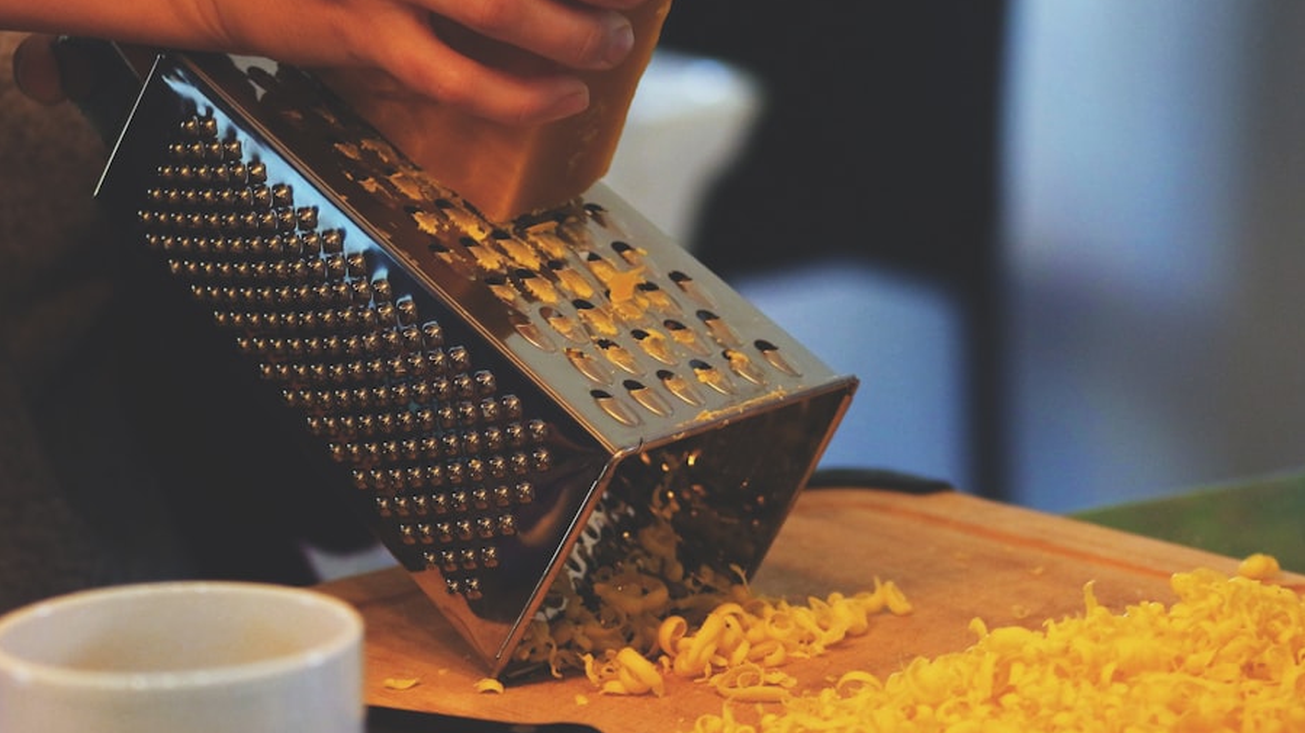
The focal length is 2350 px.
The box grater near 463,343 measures 0.110 m across.
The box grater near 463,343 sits 0.619 m from the camera.
